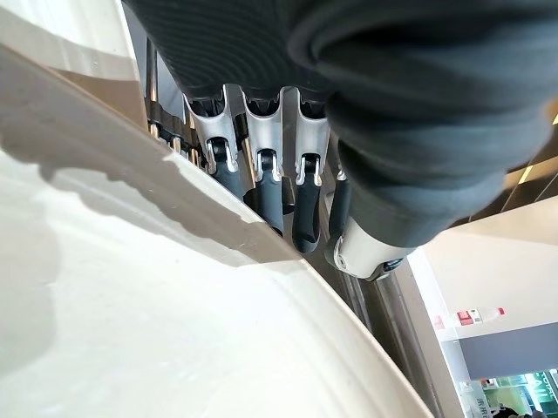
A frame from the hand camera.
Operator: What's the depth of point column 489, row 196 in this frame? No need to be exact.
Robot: About 7 cm.
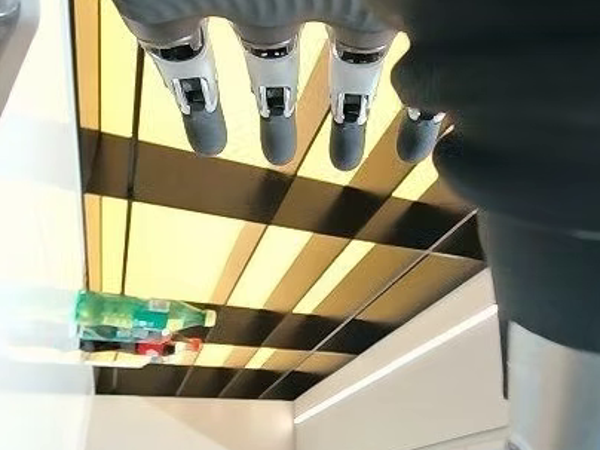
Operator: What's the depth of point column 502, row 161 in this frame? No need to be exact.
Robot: About 6 cm.
